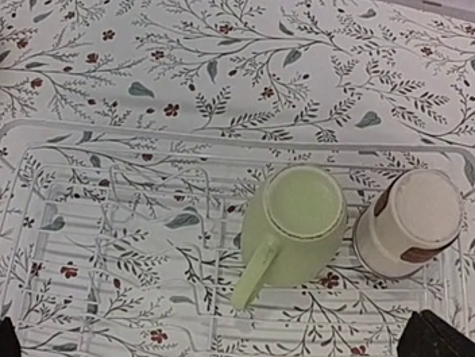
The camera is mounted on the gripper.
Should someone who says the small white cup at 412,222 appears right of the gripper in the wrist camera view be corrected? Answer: No.
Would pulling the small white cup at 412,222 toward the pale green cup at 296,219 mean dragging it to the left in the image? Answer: Yes.
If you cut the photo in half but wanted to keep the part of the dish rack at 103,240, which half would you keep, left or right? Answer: Left.
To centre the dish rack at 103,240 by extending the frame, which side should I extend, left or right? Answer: Left.
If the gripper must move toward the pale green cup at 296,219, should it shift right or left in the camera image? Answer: Right.
